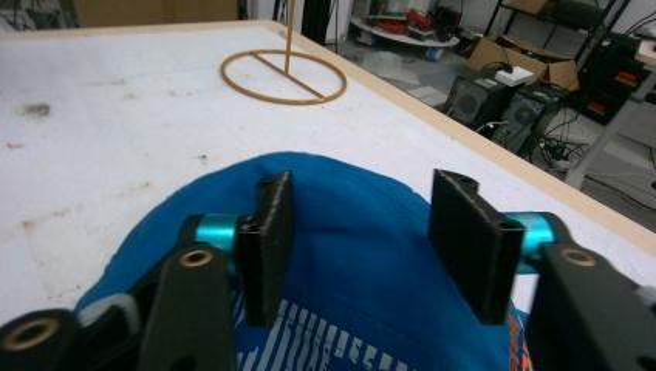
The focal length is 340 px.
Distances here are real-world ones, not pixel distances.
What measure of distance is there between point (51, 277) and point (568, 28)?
3073 millimetres

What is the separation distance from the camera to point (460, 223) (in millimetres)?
84

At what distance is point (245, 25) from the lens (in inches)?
24.98

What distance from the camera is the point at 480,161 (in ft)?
1.139

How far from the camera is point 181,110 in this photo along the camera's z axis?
0.332 m

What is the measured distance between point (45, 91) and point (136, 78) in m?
0.083

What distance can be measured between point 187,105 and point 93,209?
154 millimetres

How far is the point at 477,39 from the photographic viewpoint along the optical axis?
9.268 feet

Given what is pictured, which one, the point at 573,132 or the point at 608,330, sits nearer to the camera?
the point at 608,330

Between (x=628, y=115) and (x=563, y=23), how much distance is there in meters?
1.421

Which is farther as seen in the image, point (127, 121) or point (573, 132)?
point (573, 132)

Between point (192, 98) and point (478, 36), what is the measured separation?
10.132ft

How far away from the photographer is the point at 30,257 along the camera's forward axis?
0.616 ft

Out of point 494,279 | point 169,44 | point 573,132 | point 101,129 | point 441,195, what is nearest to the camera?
point 494,279

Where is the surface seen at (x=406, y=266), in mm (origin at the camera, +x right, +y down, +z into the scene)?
(23, 24, 97)

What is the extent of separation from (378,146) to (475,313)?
0.890ft

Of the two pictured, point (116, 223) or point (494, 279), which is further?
point (116, 223)

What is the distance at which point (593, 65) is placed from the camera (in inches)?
87.75

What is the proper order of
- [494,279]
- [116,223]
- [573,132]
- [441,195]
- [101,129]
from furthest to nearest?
1. [573,132]
2. [101,129]
3. [116,223]
4. [441,195]
5. [494,279]

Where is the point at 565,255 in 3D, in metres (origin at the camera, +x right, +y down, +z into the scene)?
(0.047, 0.014, 0.066)

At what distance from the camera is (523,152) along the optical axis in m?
1.592

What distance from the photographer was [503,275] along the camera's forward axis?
0.071 metres

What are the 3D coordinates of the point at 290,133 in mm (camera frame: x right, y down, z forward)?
(-37, -50, 331)
